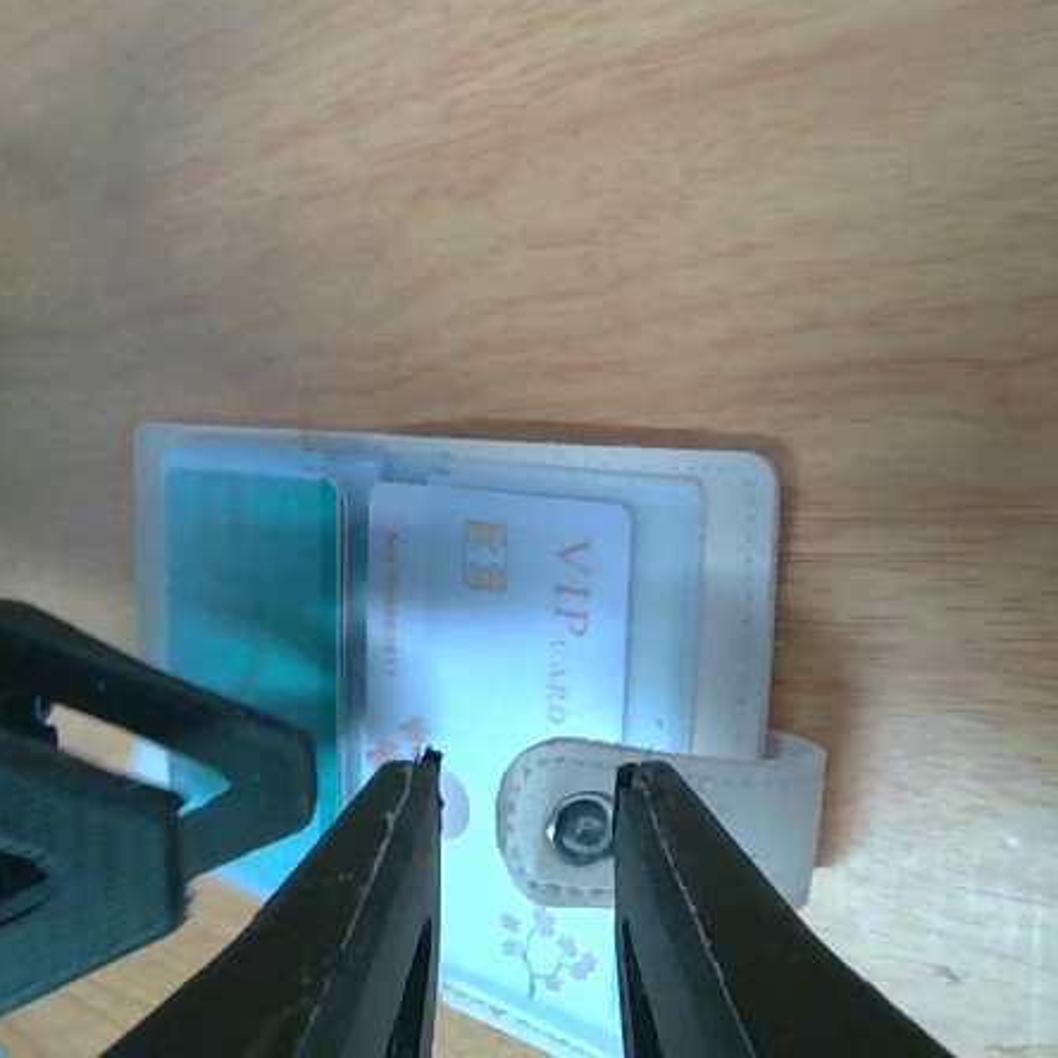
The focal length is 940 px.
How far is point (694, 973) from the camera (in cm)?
6.4
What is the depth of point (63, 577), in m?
0.258
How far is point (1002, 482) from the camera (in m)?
0.119
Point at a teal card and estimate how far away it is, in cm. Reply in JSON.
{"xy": [253, 544], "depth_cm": 19.1}
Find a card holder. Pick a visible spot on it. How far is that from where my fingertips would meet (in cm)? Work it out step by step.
Where the fingertips would meet: at (525, 811), depth: about 9.5 cm
Card holder: at (544, 611), depth: about 15.5 cm
Forward = object depth - fingertip depth = 15.5 - 9.5 = 6.0 cm
Right of the fingertips: about 0.3 cm
Down from the fingertips: about -1.2 cm
Total distance = sqrt(forward^2 + right^2 + down^2) = sqrt(6.0^2 + 0.3^2 + (-1.2)^2) = 6.1 cm
